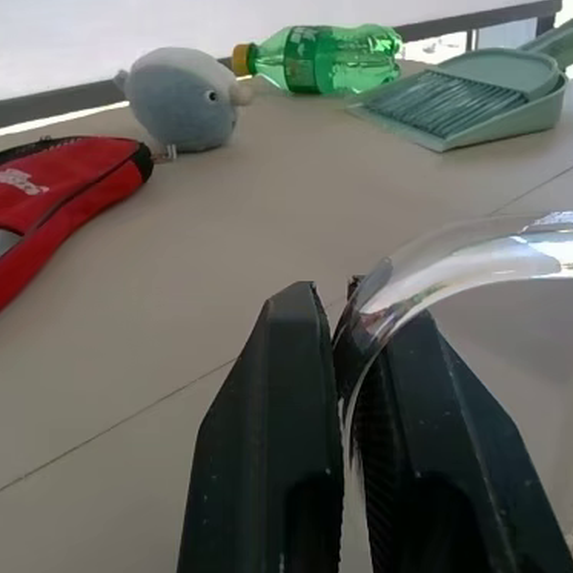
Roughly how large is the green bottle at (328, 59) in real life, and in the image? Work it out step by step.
Actual size: about 15.3 cm
Edges: (232, 61), (393, 58)
Size in pixels = sqrt((393 - 232)^2 + (61 - 58)^2) = 161 px
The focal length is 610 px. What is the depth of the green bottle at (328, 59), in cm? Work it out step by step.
Depth = focal length * actual size / size in pixels = 610 * 15.3 / 161 = 58.0 cm
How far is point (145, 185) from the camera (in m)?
0.373
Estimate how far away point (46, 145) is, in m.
0.383
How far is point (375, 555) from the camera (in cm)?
7.0
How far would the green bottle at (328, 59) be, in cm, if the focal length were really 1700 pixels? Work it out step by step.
Depth = focal length * actual size / size in pixels = 1700 * 15.3 / 161 = 161.6 cm
